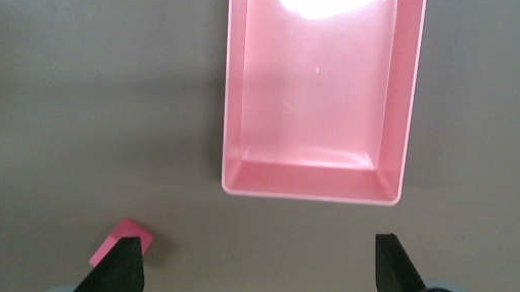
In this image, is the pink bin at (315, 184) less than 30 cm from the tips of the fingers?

no

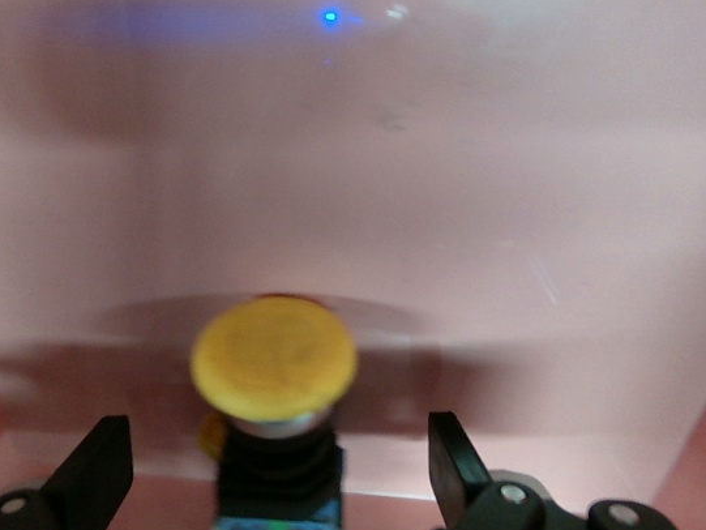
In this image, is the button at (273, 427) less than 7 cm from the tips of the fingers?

yes

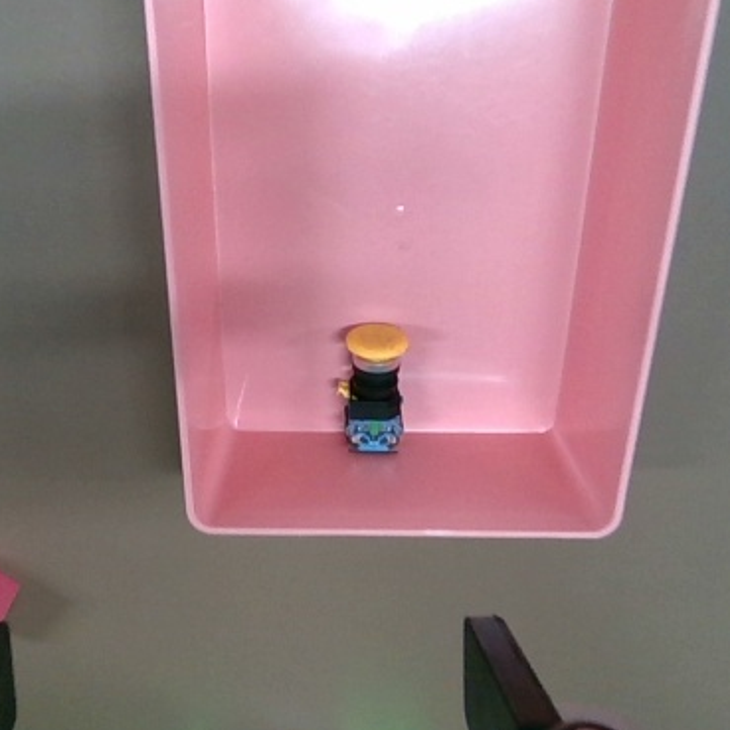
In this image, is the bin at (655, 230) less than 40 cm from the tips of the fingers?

yes

